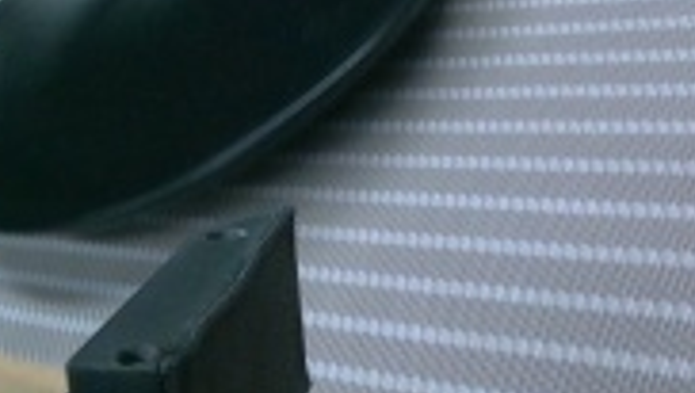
- Between the point at (322, 238) and the point at (639, 387), which is nearer the lens?
1) the point at (639, 387) 2) the point at (322, 238)
- 1
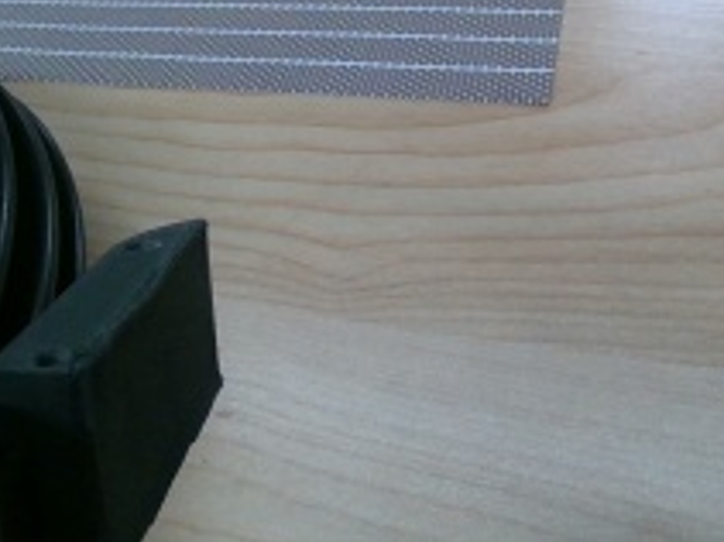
- Between the point at (80, 36) and the point at (108, 166), which is nearer the lens?
1) the point at (80, 36) 2) the point at (108, 166)
- 2
